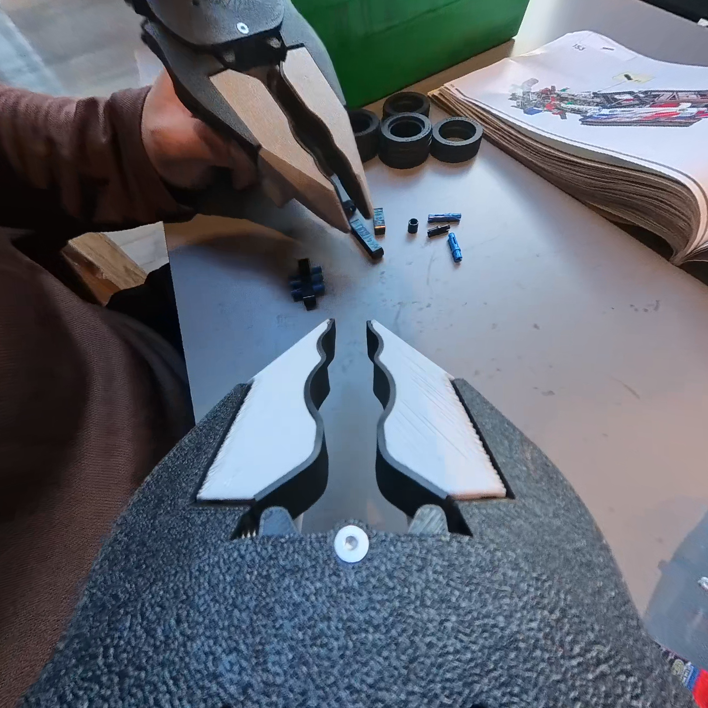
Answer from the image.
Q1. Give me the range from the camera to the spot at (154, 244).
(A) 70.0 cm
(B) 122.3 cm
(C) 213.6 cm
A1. (B)

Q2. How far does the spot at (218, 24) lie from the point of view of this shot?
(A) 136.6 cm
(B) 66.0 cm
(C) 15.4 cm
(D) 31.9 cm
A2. (C)

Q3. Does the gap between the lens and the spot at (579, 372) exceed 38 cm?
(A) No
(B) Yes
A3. (A)

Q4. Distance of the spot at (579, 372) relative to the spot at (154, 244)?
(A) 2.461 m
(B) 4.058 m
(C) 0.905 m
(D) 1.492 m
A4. (D)

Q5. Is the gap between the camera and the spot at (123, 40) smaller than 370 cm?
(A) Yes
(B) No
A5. (A)

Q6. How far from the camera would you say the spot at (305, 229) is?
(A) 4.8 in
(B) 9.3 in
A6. (B)

